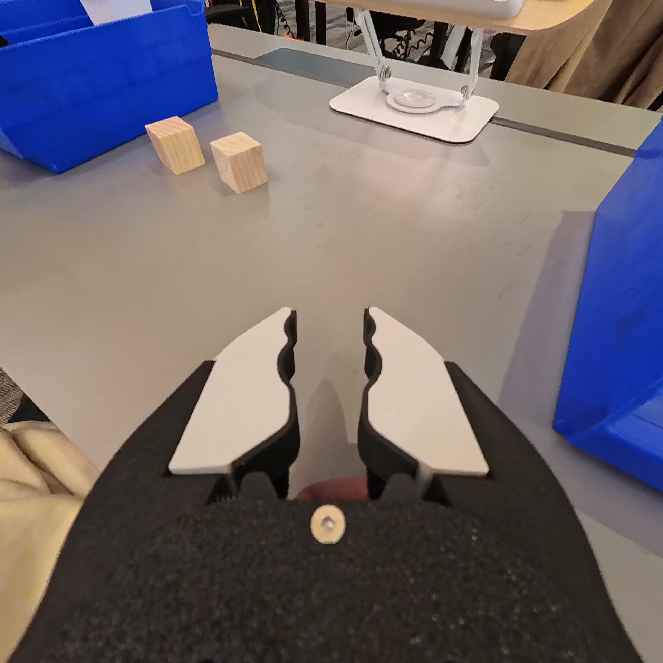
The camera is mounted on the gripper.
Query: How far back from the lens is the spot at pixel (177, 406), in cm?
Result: Its depth is about 7.6 cm.
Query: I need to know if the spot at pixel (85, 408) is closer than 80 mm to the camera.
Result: no
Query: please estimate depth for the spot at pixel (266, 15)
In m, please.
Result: Depth: 1.218 m.
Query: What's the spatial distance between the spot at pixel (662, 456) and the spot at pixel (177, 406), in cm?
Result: 18.8 cm
